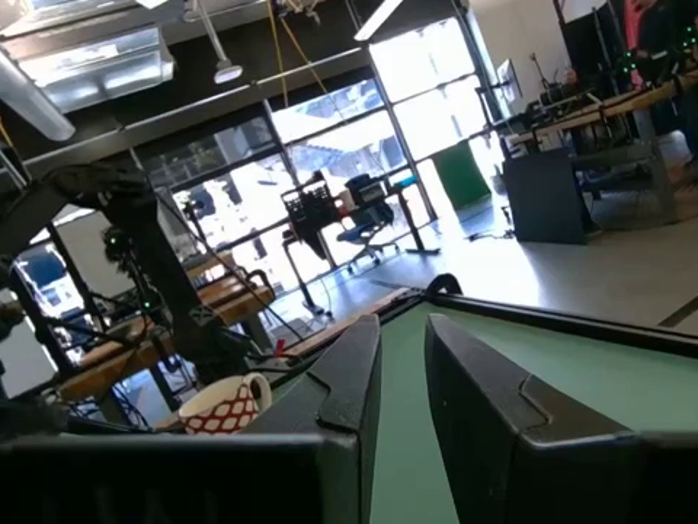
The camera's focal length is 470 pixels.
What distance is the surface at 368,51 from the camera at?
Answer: 399.1cm
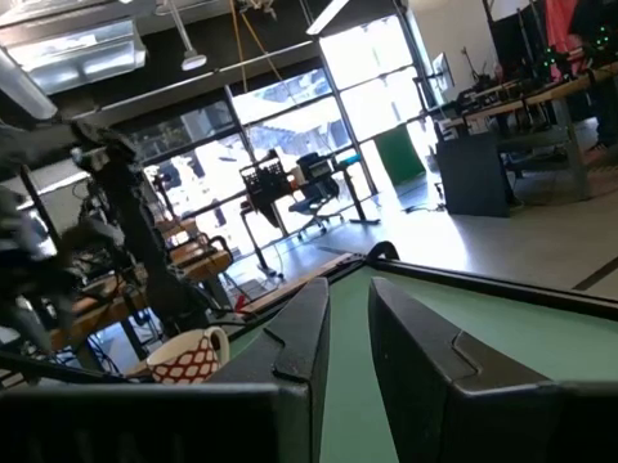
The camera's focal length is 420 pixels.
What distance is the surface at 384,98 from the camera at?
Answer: 407.4cm
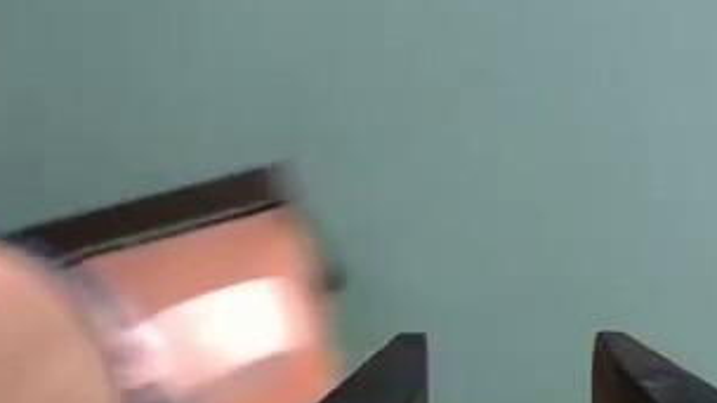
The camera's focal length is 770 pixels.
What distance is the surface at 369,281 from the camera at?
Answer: 41.1cm
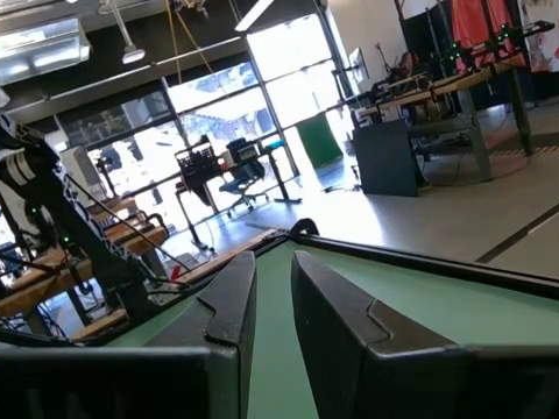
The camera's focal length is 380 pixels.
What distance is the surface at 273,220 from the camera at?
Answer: 361.3cm
